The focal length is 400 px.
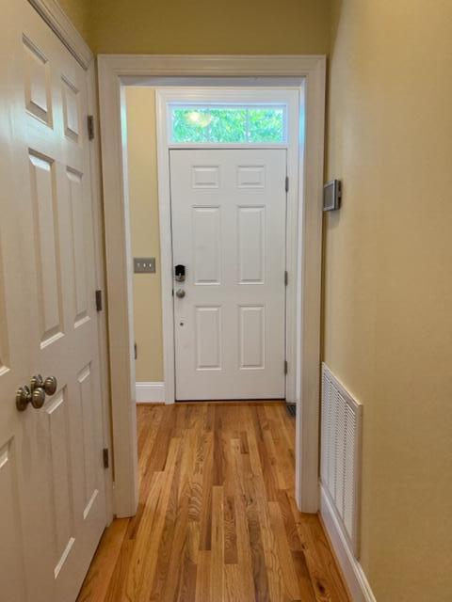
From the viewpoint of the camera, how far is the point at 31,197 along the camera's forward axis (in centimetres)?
114

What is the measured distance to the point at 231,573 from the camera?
63.8 inches

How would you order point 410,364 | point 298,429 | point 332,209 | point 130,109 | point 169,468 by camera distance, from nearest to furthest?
point 410,364 → point 332,209 → point 298,429 → point 169,468 → point 130,109

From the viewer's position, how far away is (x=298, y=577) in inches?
62.9

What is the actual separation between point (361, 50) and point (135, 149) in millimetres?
2098

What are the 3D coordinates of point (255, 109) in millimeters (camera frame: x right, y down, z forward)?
(229, -1477, 3104)

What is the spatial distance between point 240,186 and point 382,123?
1.99m

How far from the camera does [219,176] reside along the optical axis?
3.10m

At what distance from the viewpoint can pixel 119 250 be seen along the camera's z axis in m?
1.81

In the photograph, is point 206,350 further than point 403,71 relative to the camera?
Yes

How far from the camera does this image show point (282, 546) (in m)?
1.76

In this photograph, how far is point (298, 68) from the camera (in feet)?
5.73

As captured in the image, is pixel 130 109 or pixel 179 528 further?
pixel 130 109

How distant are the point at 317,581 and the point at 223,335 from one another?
191cm

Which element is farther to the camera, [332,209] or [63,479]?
[332,209]

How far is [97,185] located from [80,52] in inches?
19.6

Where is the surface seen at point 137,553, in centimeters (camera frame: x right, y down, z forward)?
(-38, 108, 173)

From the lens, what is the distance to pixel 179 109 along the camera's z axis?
3090 millimetres

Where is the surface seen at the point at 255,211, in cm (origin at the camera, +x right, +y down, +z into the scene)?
(23, -70, 313)

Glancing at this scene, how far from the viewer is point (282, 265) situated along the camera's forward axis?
3203 millimetres

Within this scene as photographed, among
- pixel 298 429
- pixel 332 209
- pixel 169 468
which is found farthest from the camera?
pixel 169 468

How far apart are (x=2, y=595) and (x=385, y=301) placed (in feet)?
4.02

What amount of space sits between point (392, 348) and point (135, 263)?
94.8 inches
